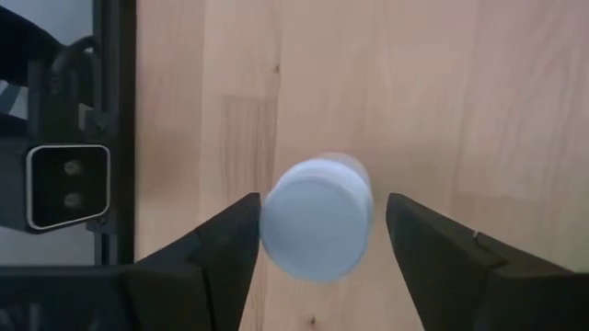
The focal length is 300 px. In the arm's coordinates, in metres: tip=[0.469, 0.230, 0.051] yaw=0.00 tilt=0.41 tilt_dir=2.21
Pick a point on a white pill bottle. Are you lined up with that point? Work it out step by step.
White pill bottle: at (316, 221)
Where the gripper would land: (322, 216)
Gap right in the image ≈ 0.001 m
Gap up in the image ≈ 0.002 m
Image right, in the arm's axes = (cos(yaw), sin(yaw)) = (cos(0.00), sin(0.00)) = (1.000, 0.000)
Image up, in the arm's axes = (-sin(yaw), cos(yaw)) = (0.000, 1.000)
Move = gap right × image right + gap up × image up = 0.001 × (1.000, 0.000) + 0.002 × (0.000, 1.000) = (0.001, 0.002) m
New position = tip + move = (0.469, 0.230) + (0.001, 0.002) = (0.470, 0.232) m
Length of the move = √(0.001² + 0.002²) = 0.002 m
Lined up (within 0.02 m)? 0.002 < 0.02, so yes
